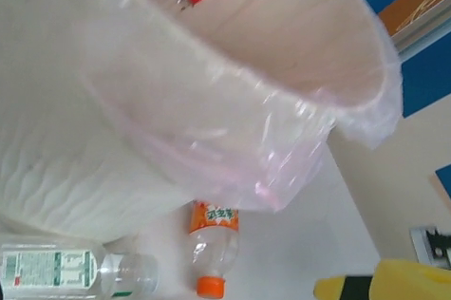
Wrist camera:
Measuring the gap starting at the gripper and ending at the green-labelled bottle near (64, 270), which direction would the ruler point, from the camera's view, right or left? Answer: left
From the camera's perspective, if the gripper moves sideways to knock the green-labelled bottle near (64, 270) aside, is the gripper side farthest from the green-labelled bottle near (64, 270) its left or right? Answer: right
